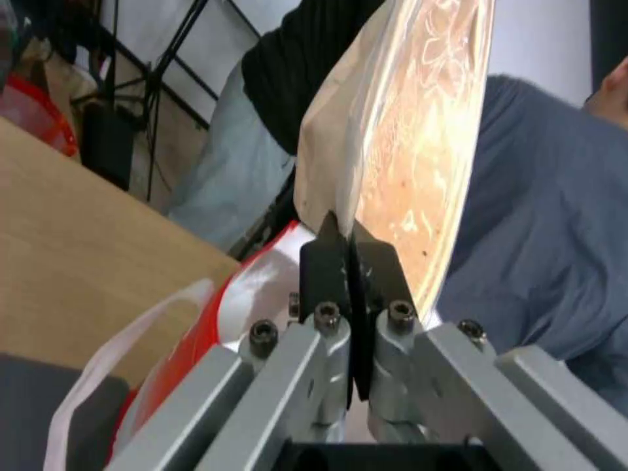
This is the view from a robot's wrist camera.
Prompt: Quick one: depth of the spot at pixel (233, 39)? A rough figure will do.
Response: roughly 258 centimeters

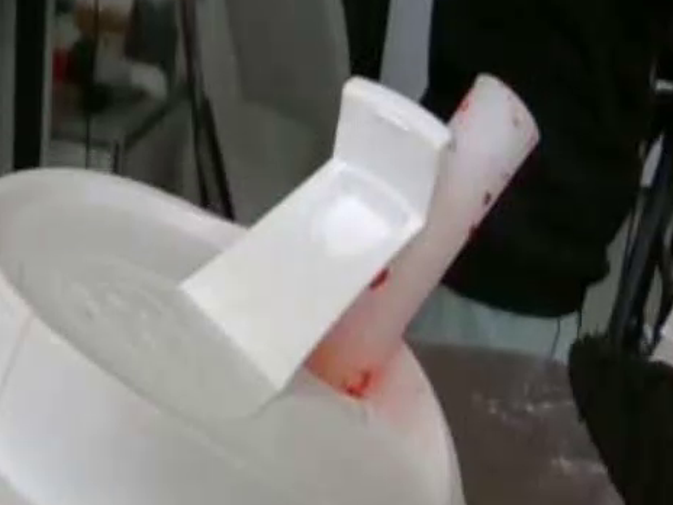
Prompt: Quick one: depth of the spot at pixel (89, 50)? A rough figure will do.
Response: roughly 193 centimeters

